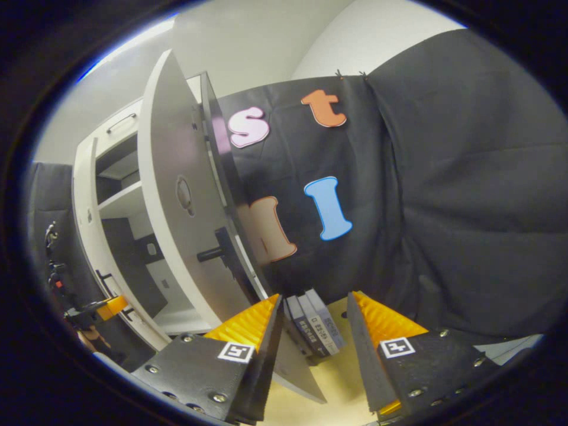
Work out how far pixel (294, 126) is from pixel (258, 124). (Unit: inches)
About 6.3in
Now find how far pixel (226, 325) is from pixel (457, 134). (Unit: inches)
About 32.5in
Say the depth of pixel (333, 109). (Unit: inches)
About 29.8in
